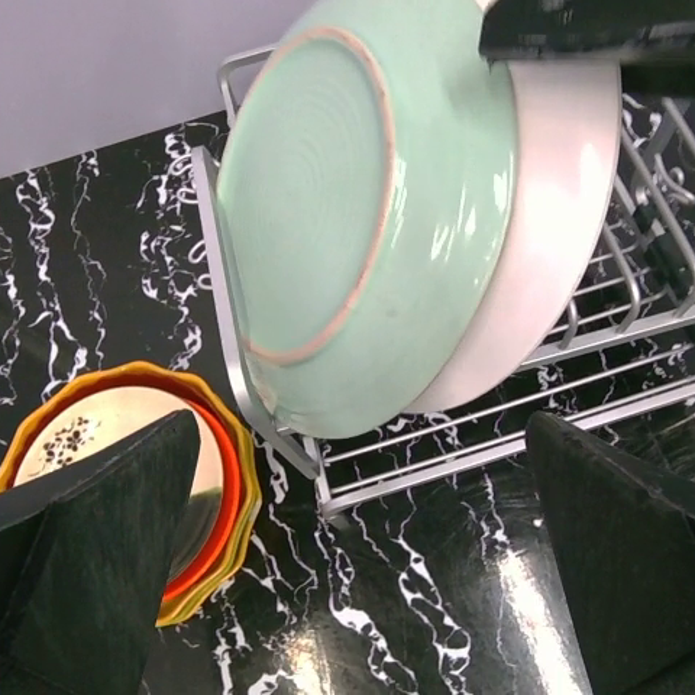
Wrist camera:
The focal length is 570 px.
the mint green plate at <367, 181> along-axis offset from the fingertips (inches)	3.7
